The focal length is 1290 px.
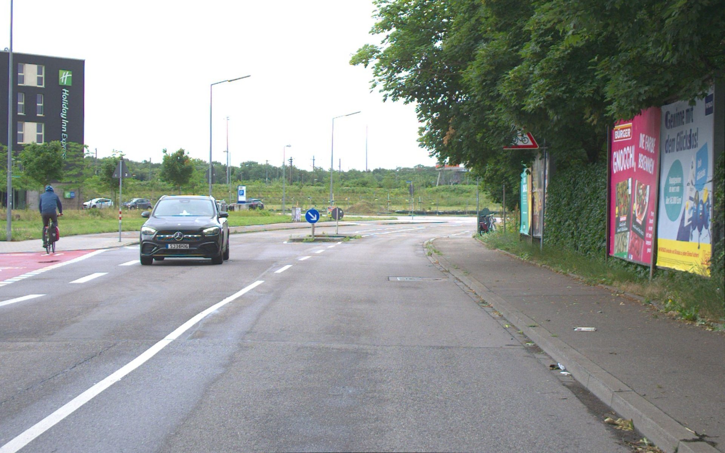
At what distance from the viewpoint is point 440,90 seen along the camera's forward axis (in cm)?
3064

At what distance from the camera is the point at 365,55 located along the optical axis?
28956 mm

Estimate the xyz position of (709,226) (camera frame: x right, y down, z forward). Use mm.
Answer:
(4780, 66, 17701)

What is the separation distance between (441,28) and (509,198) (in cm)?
2568

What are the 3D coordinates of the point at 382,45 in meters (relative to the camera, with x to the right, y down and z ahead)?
(0.49, -3.84, 28.41)

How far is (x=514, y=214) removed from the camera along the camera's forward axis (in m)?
50.2

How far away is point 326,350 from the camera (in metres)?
12.7

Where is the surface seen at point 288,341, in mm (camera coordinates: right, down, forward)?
(-743, 1228, 13419)

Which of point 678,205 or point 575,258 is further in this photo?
point 575,258

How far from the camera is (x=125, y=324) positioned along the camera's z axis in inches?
579

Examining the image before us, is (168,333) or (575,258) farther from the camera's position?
(575,258)

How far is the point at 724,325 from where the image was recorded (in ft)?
46.3

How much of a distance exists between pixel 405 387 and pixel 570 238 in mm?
20044

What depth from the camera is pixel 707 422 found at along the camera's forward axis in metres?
8.33

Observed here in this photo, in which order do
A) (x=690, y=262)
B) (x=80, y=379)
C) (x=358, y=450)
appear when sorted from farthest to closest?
(x=690, y=262)
(x=80, y=379)
(x=358, y=450)

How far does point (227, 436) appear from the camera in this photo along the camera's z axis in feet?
27.1

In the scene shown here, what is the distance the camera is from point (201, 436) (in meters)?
8.21

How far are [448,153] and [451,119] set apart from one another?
1.17 meters

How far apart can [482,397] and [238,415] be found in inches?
78.6

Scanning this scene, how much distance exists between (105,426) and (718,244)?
1077 centimetres

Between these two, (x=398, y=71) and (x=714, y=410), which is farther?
(x=398, y=71)

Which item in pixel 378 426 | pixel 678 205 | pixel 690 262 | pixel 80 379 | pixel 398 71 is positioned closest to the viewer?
pixel 378 426

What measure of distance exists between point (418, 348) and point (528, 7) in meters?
7.75
